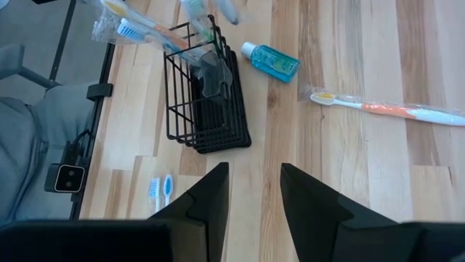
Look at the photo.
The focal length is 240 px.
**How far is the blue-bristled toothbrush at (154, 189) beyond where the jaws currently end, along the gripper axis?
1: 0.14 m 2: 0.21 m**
2

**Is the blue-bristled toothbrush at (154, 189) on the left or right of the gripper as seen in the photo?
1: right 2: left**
2

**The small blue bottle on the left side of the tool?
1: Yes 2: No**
2

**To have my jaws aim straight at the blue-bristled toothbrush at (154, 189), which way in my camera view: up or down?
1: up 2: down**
2

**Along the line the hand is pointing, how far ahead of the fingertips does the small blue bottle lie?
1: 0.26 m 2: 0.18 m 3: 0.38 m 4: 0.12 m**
1

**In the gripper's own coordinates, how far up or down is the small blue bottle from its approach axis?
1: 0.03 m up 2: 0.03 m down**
1

